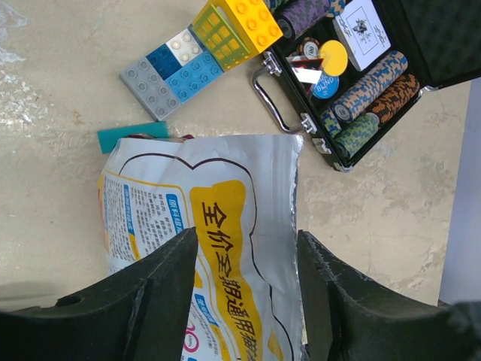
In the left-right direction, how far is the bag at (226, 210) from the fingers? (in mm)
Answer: 13 mm to the left.
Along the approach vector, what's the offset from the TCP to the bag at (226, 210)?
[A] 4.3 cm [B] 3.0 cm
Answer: B
